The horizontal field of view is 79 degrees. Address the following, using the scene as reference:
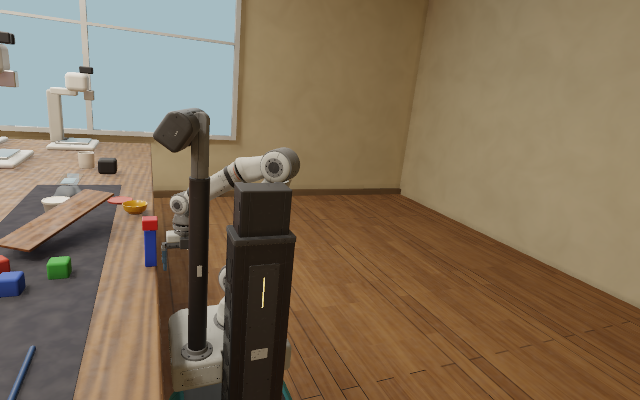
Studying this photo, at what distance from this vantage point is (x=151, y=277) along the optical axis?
4.002ft

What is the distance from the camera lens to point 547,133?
11.969 ft

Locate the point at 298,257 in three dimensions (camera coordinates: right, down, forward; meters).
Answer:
(-0.181, 0.483, 3.276)

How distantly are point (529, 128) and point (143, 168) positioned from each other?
3.484 metres

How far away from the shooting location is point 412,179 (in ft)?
18.154

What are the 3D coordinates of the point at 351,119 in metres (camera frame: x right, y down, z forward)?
(0.419, -1.071, 5.194)

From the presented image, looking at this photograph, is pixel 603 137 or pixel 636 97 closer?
pixel 636 97

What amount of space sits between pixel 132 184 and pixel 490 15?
4023 mm

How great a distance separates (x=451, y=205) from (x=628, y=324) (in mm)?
2304

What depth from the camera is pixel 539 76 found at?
12.177 ft

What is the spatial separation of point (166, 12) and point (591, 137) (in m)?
4.177

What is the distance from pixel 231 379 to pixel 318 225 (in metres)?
3.049

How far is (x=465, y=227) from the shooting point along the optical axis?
14.881ft

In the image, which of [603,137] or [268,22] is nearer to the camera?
[603,137]

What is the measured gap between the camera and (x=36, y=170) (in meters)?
2.286

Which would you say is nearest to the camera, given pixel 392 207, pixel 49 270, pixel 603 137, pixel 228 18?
pixel 49 270

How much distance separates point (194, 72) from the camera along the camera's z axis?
168.44 inches

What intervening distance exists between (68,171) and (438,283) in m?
2.673

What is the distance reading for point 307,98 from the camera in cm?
487.5

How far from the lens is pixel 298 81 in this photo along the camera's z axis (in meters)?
4.769

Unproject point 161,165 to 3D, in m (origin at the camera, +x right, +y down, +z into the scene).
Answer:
(-1.800, -0.392, 4.432)

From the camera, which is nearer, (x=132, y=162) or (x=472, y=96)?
(x=132, y=162)

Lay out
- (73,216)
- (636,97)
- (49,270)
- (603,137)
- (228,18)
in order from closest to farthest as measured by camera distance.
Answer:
(49,270), (73,216), (636,97), (603,137), (228,18)
